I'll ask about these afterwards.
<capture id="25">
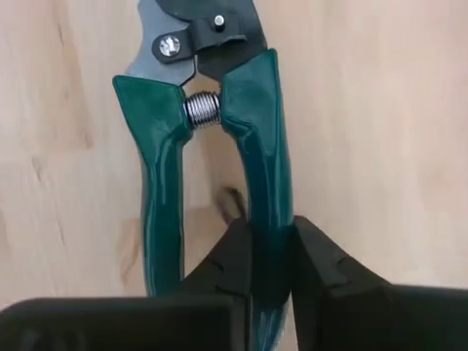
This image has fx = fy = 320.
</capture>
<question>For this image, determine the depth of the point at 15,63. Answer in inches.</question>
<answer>5.3</answer>
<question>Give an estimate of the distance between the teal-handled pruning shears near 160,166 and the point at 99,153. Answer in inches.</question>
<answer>2.3</answer>
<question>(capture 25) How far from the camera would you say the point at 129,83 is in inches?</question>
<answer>3.6</answer>
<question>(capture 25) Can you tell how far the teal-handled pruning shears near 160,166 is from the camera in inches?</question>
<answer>3.6</answer>
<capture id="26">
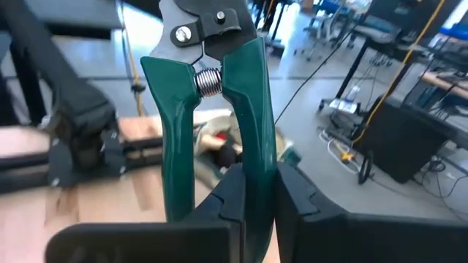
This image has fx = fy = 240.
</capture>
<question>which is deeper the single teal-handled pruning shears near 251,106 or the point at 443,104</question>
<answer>point at 443,104</answer>
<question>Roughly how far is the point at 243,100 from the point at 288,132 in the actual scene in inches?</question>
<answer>94.5</answer>
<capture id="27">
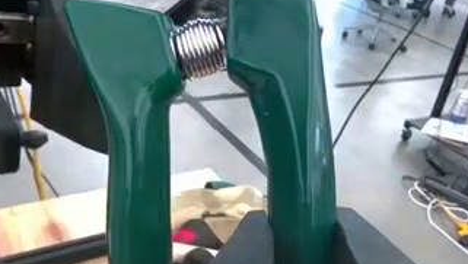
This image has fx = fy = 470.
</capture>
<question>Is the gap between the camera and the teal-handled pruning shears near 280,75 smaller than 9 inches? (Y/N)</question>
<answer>Y.</answer>
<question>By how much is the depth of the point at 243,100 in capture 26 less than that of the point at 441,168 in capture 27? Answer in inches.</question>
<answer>101.2</answer>
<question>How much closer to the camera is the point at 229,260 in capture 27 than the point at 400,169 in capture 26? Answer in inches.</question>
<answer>79.9</answer>
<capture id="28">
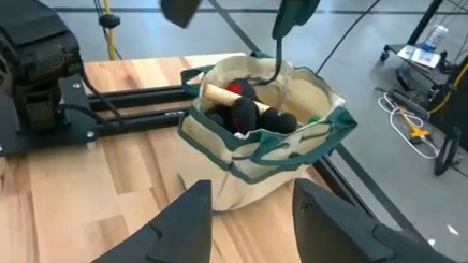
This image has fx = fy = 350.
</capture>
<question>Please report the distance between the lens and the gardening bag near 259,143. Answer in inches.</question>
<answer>13.9</answer>
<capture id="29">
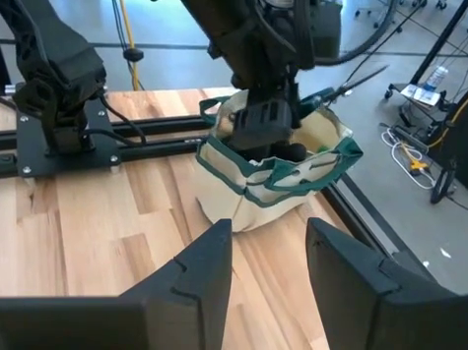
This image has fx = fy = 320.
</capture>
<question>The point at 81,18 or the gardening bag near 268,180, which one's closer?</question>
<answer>gardening bag near 268,180</answer>
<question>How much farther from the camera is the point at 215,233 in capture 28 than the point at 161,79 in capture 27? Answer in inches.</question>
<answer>12.8</answer>
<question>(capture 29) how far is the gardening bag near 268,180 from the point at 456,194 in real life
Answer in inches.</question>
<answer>88.0</answer>
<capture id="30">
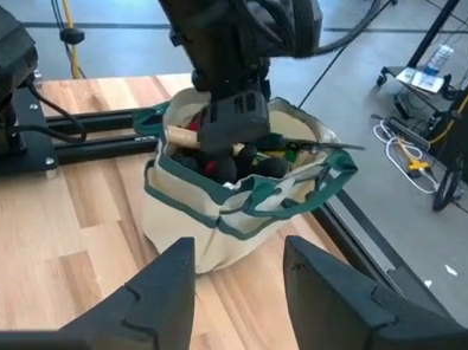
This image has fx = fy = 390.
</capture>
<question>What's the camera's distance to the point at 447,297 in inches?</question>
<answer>65.3</answer>
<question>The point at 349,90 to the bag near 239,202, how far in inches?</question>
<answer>105.2</answer>
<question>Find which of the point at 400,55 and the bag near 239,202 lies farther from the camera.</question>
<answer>point at 400,55</answer>
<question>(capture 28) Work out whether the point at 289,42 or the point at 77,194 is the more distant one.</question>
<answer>point at 289,42</answer>
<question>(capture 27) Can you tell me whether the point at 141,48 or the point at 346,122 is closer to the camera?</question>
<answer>point at 141,48</answer>
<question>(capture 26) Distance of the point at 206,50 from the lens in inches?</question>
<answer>3.8</answer>
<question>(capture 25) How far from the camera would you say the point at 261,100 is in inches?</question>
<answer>3.5</answer>
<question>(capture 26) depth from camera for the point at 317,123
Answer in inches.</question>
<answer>106.9</answer>
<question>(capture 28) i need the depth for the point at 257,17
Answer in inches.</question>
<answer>118.3</answer>
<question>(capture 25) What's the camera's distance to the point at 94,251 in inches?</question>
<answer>5.5</answer>
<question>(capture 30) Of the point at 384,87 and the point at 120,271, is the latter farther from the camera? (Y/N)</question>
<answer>N.</answer>
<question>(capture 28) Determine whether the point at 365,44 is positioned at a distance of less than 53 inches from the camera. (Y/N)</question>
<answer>N.</answer>
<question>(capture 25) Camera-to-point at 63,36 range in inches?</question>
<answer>5.2</answer>
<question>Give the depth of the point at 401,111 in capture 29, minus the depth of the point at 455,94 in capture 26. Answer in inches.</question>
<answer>23.6</answer>
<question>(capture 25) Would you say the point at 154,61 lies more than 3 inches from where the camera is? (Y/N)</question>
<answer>Y.</answer>
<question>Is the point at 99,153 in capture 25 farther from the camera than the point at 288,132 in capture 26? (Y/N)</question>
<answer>N.</answer>
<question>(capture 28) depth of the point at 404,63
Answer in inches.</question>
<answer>112.3</answer>
